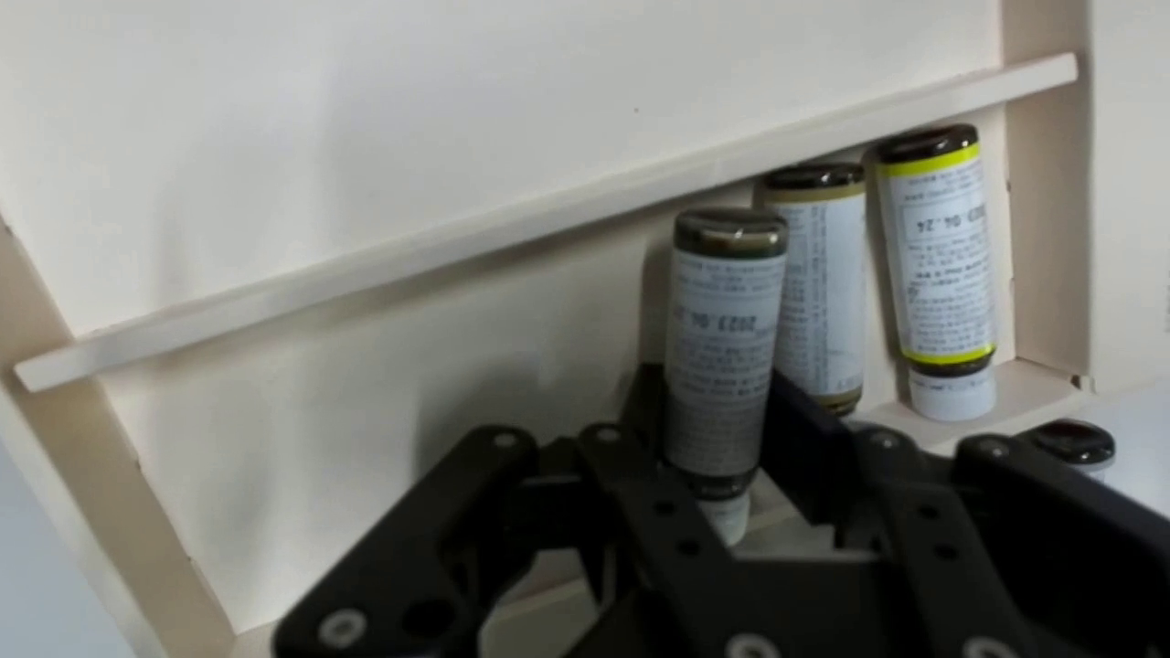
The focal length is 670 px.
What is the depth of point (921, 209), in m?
0.167
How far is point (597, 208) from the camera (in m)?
0.146
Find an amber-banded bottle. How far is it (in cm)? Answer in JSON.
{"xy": [824, 293], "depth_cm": 16.4}
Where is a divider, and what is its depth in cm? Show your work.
Position in the image: (548, 221)
Edge pixels: (17, 376), (1076, 59)
Size in pixels = √((1076 - 17)² + (376 - 59)²) = 1105 px
Physical size ≈ 24.0 cm
Distance = focal length × physical size / size in pixels = 670 × 24.0 / 1105 = 14.6 cm
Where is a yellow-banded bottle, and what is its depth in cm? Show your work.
Position in the image: (941, 256)
Edge pixels: (924, 133), (960, 419)
Size in pixels = √((960 - 924)² + (419 - 133)²) = 288 px
Physical size ≈ 7.9 cm
Distance = focal length × physical size / size in pixels = 670 × 7.9 / 288 = 18.4 cm
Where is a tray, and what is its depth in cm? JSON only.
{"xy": [301, 439], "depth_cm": 16.9}
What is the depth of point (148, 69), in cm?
14.2
